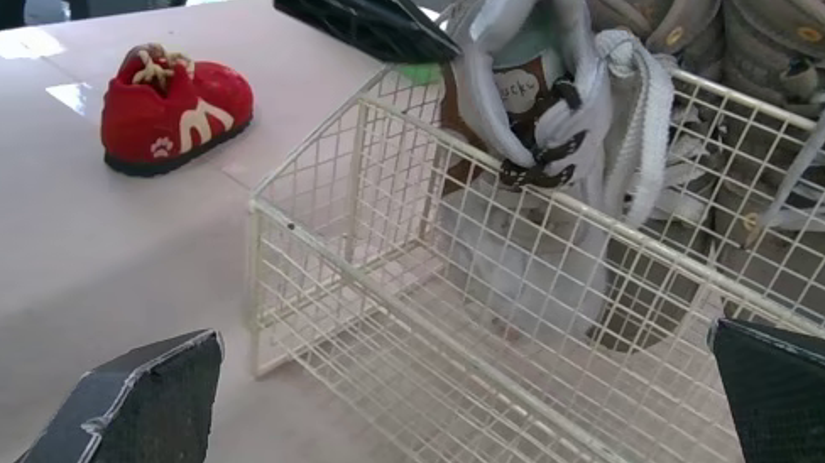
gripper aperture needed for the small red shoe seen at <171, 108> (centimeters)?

9.0 cm

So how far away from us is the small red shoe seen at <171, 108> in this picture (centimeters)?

45.2 cm

